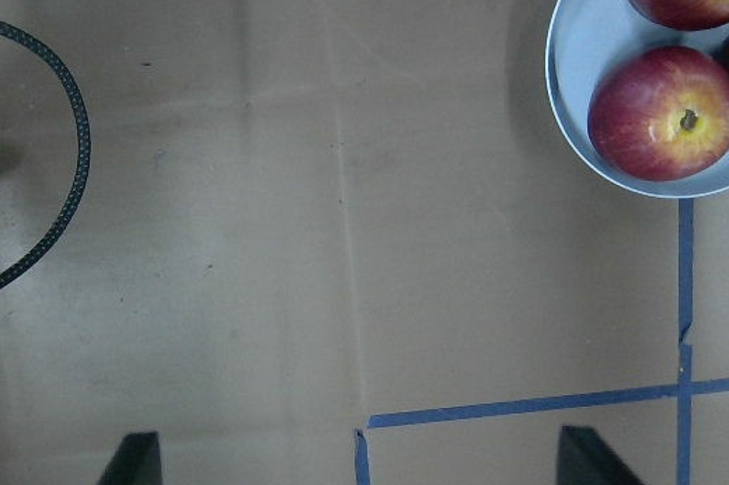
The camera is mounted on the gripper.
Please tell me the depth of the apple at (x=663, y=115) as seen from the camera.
The camera is 14.3 inches from the apple at (x=663, y=115).
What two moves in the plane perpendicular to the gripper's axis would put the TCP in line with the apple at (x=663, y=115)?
To line the gripper up with the apple at (x=663, y=115) in its own frame, it should move 7.3 inches right and 3.6 inches up.
